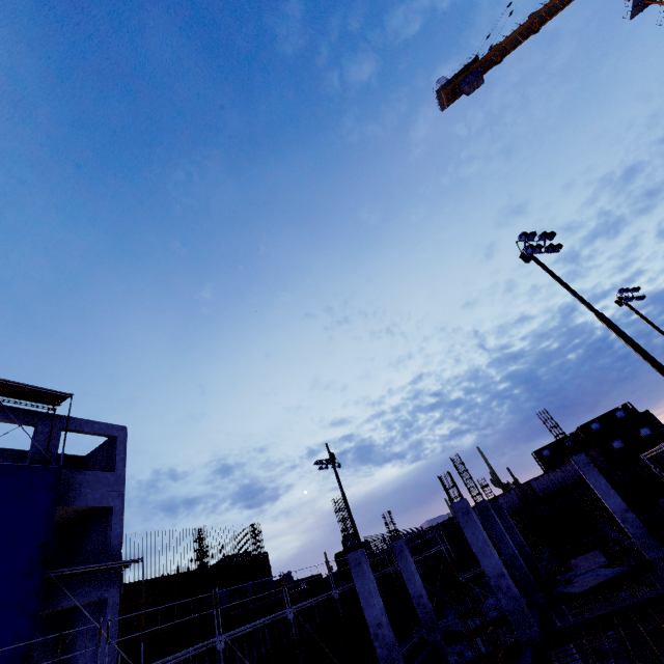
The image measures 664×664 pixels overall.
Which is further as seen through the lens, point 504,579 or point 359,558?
point 359,558

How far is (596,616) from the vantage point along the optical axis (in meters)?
9.92

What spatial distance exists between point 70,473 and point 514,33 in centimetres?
6582

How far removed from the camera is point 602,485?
47.7 ft

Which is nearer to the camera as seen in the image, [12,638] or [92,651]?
[12,638]

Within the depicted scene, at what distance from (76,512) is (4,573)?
6317 mm

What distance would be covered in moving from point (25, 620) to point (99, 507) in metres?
5.83

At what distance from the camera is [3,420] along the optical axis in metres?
15.9

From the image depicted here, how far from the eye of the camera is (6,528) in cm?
1244

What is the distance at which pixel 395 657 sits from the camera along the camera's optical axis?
12.0m

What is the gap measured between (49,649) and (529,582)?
72.9 ft

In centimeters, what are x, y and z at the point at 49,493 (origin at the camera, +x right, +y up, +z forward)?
(-1200, -685, 1409)

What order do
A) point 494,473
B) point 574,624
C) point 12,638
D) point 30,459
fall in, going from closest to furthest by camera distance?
point 574,624, point 12,638, point 30,459, point 494,473

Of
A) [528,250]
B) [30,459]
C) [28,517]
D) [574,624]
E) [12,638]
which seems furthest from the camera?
[528,250]

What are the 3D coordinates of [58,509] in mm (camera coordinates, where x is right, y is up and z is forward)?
(-13857, -9019, 16828)

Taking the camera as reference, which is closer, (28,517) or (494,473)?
(28,517)

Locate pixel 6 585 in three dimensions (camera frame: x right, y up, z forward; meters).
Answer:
(-11.38, -8.88, 11.62)

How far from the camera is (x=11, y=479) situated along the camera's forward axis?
43.8 ft

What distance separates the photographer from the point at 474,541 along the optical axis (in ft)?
39.5

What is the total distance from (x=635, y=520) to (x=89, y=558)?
78.5 feet

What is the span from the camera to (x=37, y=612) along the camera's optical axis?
1186 cm

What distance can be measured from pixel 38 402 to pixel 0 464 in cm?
441

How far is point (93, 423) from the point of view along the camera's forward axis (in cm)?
1916
